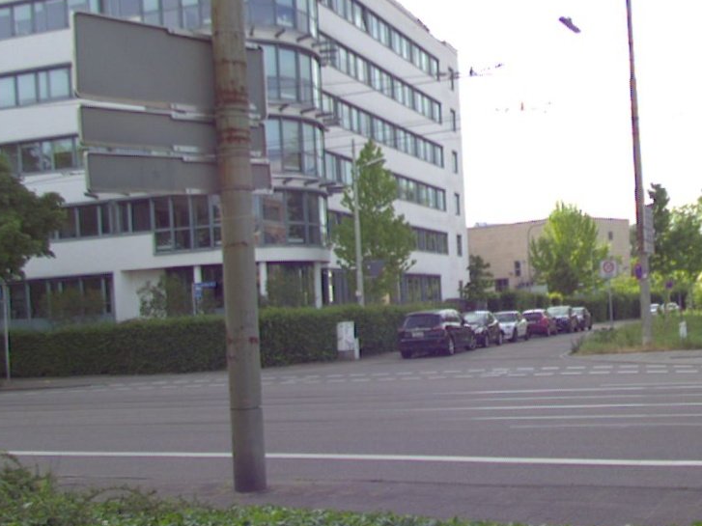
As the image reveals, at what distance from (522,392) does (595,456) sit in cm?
871

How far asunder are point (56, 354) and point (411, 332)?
12511 mm

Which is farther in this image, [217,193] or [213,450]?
[213,450]

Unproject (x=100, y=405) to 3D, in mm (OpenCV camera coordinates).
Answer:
(-5896, 3336, 23462)

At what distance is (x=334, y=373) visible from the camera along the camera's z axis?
30.4 m

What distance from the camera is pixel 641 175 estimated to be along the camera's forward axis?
30.0 metres

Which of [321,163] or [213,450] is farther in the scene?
[321,163]

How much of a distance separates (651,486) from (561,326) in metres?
46.7

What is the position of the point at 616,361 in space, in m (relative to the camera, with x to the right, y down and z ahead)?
(7.82, 2.81, 27.62)

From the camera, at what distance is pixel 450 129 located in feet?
239

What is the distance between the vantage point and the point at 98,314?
1685 inches

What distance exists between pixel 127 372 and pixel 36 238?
570 centimetres

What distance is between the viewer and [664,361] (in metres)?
26.5

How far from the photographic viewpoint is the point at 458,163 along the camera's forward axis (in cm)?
7415

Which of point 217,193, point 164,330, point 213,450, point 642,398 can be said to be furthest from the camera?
point 164,330

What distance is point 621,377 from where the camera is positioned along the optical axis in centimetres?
2201

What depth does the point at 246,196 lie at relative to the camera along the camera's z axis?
9488mm

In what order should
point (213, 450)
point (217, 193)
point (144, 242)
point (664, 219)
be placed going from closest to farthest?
1. point (217, 193)
2. point (213, 450)
3. point (664, 219)
4. point (144, 242)

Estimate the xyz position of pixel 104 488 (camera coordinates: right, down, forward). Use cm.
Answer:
(-262, 237, 1053)

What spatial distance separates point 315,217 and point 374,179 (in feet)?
11.1

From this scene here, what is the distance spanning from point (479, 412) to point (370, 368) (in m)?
16.0

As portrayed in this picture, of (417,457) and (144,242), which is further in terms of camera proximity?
(144,242)

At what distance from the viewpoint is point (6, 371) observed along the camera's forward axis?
106 ft
